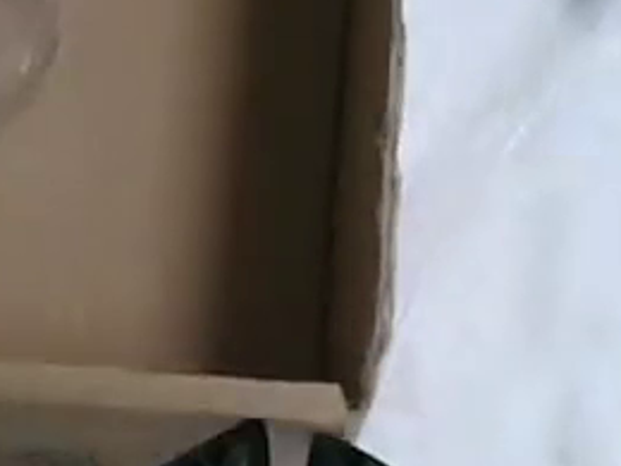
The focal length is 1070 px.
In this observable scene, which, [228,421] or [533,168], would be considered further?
[533,168]

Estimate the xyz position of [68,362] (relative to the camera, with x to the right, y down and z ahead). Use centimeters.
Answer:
(-4.2, 2.2, 18.4)

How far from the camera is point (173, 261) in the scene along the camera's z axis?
0.630 feet

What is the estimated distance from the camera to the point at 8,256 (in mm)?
191

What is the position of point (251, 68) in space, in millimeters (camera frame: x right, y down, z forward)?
(-11, -31, 208)

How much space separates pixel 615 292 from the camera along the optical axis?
190mm

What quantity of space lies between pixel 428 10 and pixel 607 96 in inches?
1.49

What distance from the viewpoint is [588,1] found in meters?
0.215

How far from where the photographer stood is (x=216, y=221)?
19.5 cm

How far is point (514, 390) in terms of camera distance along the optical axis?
18.2 centimetres

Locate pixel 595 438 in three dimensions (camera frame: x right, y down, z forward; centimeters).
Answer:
(4.8, 3.5, 17.9)

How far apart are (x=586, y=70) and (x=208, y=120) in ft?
0.237

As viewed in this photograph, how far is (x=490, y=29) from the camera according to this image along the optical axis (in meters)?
0.211

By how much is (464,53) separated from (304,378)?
0.231 feet

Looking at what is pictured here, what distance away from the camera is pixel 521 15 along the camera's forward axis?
213mm

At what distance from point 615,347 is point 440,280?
0.033 m

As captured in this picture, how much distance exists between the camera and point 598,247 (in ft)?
0.635

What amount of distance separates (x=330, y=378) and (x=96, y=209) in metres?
0.054

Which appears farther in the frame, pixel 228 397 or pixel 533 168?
pixel 533 168

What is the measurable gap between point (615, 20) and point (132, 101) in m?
0.094
